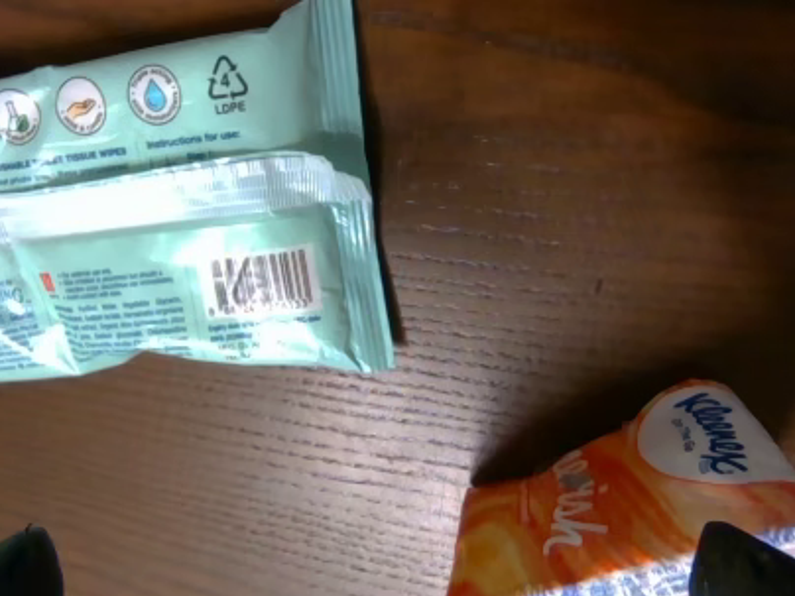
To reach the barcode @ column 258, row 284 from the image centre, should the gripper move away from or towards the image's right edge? Away from
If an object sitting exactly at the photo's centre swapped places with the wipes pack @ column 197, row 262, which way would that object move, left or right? Left
